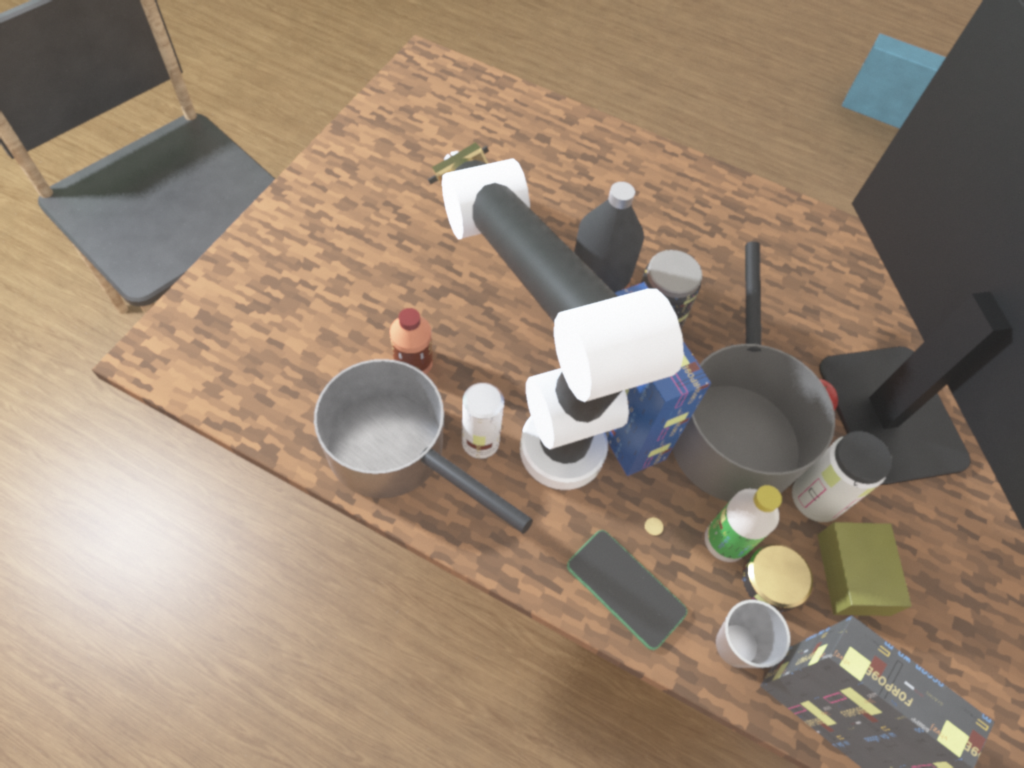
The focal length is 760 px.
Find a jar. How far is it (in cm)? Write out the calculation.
Position in the image: (842, 476)
Edges: (822, 457), (862, 497)
Apparent size = √((862 - 822)² + (497 - 457)²) = 57 px
Actual size ≈ 7.0 cm
Distance from the camera = focal length × actual size / apparent size = 760 × 7.0 / 57 = 93.3 cm
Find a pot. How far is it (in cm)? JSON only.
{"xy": [754, 412], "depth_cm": 115.7}
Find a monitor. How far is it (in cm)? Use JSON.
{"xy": [951, 266], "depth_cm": 100.5}
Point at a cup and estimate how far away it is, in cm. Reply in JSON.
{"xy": [753, 636], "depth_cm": 99.3}
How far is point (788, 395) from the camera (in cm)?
112.9
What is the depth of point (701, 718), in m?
1.71
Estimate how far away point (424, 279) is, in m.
1.25
